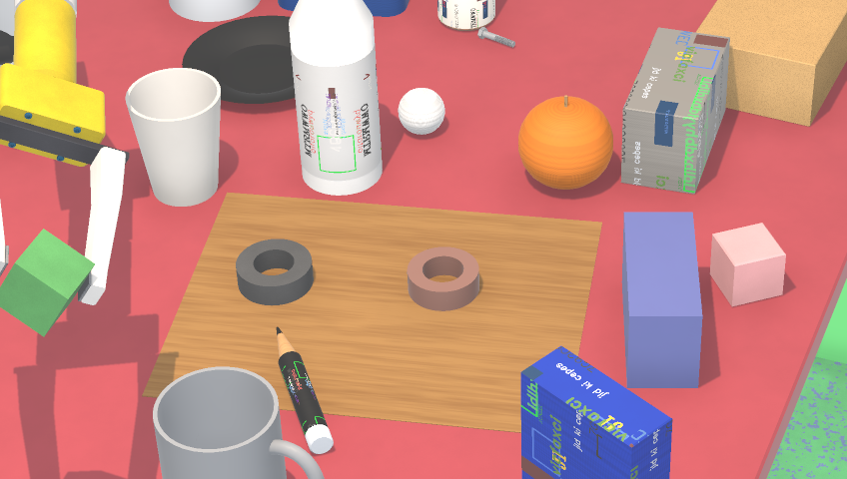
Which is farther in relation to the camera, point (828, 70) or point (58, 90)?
point (828, 70)

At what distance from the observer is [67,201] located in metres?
1.722

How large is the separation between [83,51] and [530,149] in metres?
0.467

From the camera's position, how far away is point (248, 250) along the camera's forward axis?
5.346 ft

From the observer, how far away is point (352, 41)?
1.628 m

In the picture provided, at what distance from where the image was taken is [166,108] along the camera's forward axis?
1717 millimetres

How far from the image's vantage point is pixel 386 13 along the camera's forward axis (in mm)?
1927

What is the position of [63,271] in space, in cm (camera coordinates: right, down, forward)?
(-22.1, 2.0, 127.9)

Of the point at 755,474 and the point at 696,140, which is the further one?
the point at 696,140

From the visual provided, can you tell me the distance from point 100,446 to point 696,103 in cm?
54.8

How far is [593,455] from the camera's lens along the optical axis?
1.262 metres

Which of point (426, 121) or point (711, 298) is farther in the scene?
point (426, 121)

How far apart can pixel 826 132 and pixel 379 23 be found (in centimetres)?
42.8

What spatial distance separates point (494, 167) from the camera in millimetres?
1738

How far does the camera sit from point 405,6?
1.934 meters

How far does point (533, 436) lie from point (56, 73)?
40.1cm

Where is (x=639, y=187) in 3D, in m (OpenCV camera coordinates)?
(0.177, -0.043, 1.709)
